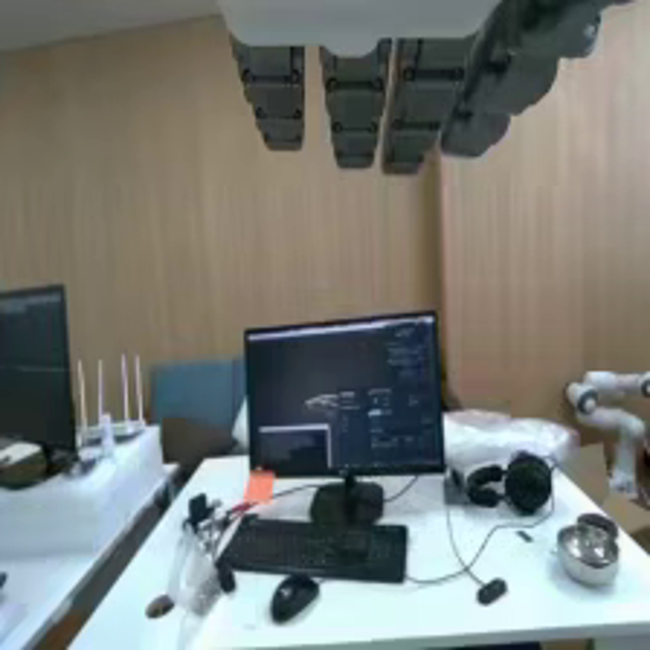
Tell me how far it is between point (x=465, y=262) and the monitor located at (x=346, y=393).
71.9 in
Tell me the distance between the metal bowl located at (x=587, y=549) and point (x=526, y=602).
6.4 in
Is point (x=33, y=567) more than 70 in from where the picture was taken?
nope
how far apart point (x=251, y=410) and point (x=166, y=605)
16.5 in
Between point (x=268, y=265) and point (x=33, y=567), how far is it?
79.5 in
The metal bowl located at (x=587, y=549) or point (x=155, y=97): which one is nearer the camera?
the metal bowl located at (x=587, y=549)
